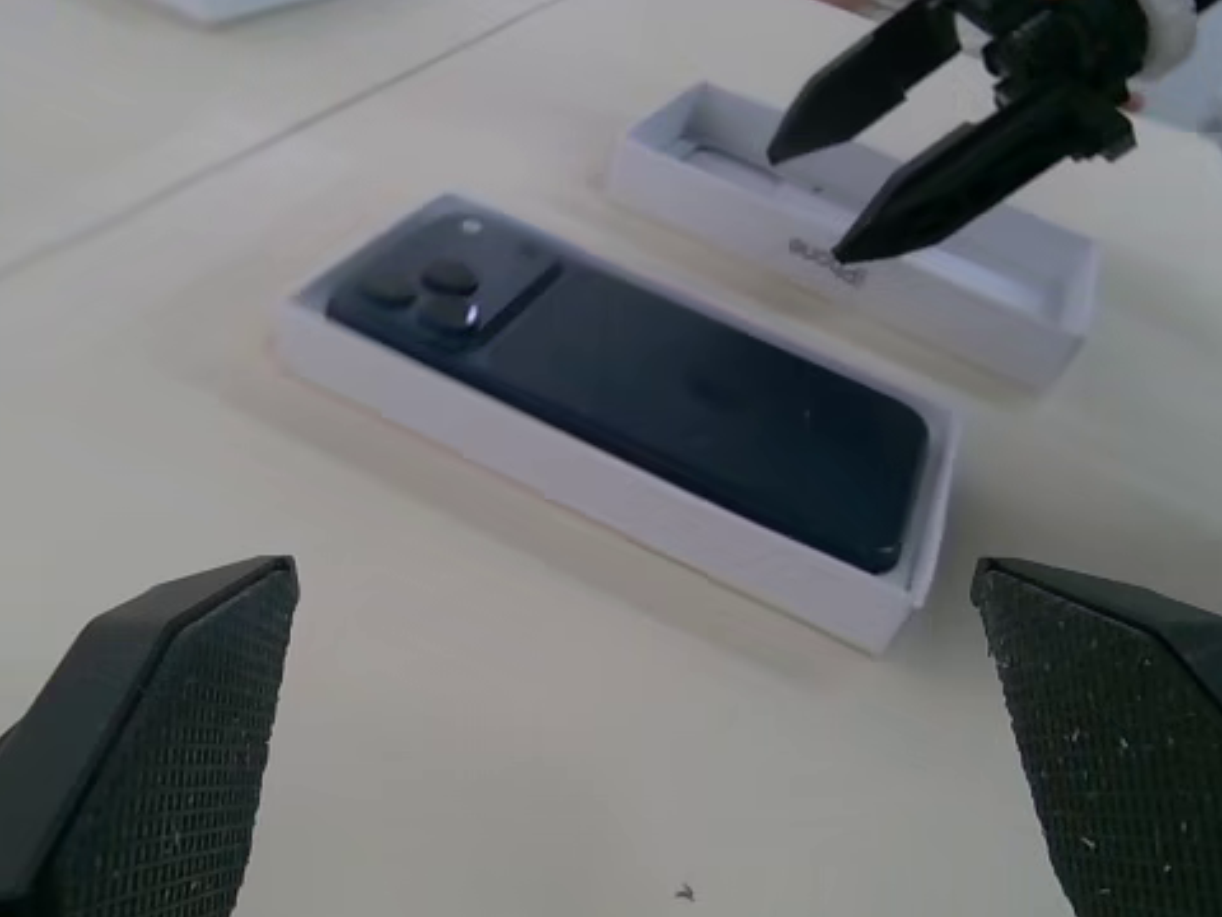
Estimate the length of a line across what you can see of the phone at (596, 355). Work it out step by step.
Real span ≈ 15.4 cm
Opposite edges: (372, 253), (912, 500)
Apparent span = √((912 - 372)² + (500 - 253)²) = 594 px
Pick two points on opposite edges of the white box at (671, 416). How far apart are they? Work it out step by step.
Real span ≈ 16.9 cm
Opposite edges: (342, 262), (941, 544)
Apparent span = √((941 - 342)² + (544 - 262)²) = 662 px
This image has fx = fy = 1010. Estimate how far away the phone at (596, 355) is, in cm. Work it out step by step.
Distance = focal length × real span / apparent span = 1010 × 15.4 / 594 = 26.2 cm
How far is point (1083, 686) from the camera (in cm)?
8.3
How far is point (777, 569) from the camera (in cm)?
23.5
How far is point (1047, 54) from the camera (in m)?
0.282
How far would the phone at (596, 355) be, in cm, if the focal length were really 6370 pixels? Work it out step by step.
Distance = focal length × real span / apparent span = 6370 × 15.4 / 594 = 165.1 cm
